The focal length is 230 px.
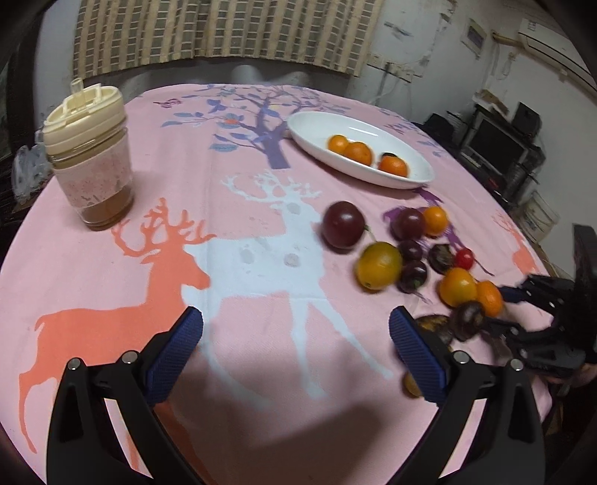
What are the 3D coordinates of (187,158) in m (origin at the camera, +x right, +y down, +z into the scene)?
(-0.135, -0.108, 0.250)

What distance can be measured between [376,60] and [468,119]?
870mm

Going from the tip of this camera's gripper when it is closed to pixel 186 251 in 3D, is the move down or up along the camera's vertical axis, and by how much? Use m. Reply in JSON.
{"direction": "up", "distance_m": 0.030}

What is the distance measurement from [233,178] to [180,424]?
0.764 feet

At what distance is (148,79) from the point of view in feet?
2.276

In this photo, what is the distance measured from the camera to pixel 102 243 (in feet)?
0.492

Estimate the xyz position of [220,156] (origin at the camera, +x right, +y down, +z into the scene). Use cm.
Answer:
(-9.6, -11.5, 26.8)

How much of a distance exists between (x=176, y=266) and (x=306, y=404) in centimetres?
13.0

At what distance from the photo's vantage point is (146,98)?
15.51 inches

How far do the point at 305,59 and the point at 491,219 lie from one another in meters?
1.026

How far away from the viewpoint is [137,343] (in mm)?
111

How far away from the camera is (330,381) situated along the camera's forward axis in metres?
0.125

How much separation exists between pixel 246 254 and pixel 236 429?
12.6cm

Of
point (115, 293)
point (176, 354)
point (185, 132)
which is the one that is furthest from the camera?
point (185, 132)

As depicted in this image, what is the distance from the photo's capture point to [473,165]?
36.20 inches

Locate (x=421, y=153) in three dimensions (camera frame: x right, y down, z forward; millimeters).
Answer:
(312, -229, 474)

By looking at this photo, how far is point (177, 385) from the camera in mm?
102

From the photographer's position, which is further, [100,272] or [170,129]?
[170,129]

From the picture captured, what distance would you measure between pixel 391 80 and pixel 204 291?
57.30 inches

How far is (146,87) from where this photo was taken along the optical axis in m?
0.720

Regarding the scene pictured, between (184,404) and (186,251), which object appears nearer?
(184,404)

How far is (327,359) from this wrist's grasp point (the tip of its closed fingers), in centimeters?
4.4

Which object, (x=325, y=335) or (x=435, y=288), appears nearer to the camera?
(x=325, y=335)

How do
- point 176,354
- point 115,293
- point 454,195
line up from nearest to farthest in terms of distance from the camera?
point 176,354, point 115,293, point 454,195

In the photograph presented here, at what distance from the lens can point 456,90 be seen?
103.0 centimetres

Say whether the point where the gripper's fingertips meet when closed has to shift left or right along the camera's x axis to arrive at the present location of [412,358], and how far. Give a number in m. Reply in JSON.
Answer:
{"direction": "right", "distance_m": 0.050}

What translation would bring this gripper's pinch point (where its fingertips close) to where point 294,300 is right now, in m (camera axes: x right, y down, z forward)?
(-0.001, 0.004, 0.029)
